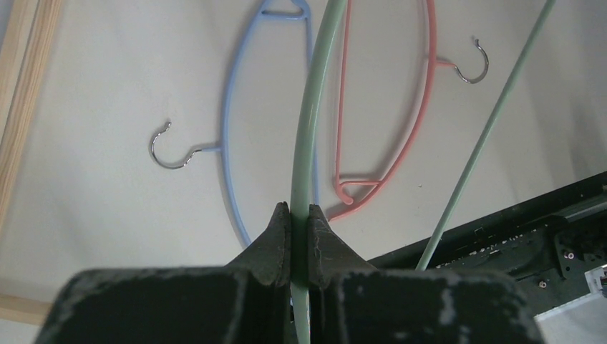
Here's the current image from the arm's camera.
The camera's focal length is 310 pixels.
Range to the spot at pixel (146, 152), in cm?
35.8 cm
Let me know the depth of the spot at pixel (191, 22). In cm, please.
35.6 cm
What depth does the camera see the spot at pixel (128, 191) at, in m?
0.359 m
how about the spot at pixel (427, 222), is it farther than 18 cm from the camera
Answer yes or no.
yes
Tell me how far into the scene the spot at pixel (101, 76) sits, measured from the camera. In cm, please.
34.8 cm
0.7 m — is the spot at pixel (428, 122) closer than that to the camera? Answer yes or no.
yes
